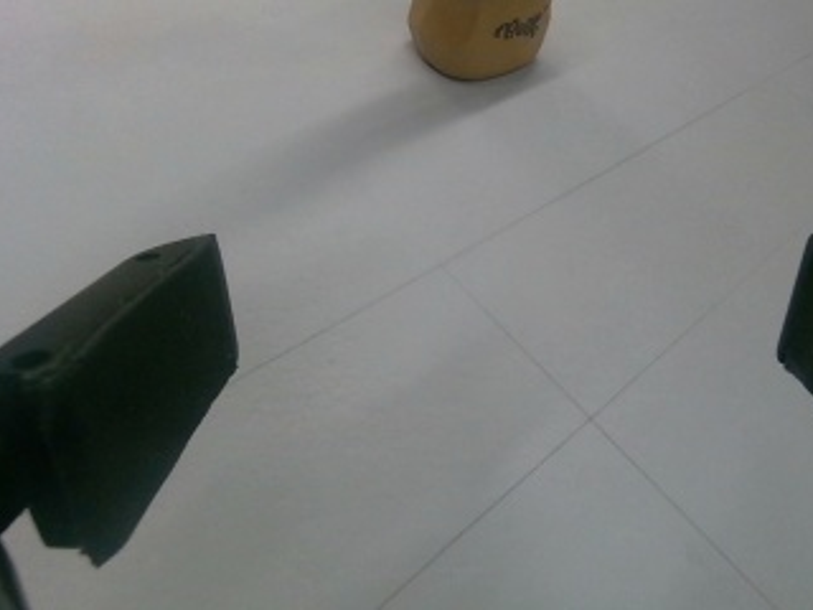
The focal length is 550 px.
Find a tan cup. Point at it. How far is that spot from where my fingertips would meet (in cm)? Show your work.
Where the fingertips would meet: at (497, 281), depth ~ 10.8 cm
Tan cup: at (478, 36), depth ~ 30.5 cm
Forward = object depth - fingertip depth = 30.5 - 10.8 = 19.7 cm
Right of the fingertips ~ -0.1 cm
Down from the fingertips ~ -14.5 cm
Straight-line distance = sqrt(forward**2 + right**2 + down**2) = sqrt(19.7**2 + (-0.1)**2 + (-14.5)**2) = 24.5 cm
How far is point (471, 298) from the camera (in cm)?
24.0
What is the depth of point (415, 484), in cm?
19.0
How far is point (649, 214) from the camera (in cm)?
28.9
